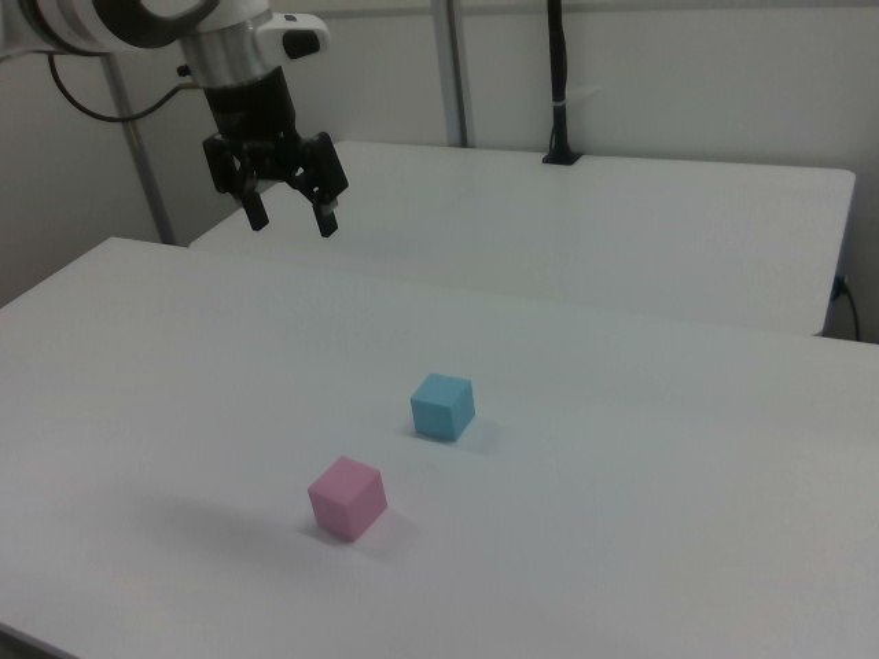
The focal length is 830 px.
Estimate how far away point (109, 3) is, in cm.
61.9
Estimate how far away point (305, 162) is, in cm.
82.2
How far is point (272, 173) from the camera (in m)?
0.819
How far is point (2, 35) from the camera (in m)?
0.665
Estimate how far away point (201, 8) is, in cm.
67.1
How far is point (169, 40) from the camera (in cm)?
66.7
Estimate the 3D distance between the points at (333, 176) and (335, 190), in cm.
1.7
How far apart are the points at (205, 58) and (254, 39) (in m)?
0.046
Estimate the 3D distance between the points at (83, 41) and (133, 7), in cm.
7.0
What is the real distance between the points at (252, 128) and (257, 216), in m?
0.131
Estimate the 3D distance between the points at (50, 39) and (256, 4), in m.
0.171
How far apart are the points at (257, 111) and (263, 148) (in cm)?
5.0
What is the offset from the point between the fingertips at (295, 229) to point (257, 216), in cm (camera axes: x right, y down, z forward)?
-4.2, -1.6, 1.1
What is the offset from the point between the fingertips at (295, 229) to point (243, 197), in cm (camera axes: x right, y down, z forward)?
-5.2, -3.3, -1.1
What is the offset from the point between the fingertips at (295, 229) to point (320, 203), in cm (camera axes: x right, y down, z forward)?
3.3, -2.0, -5.0
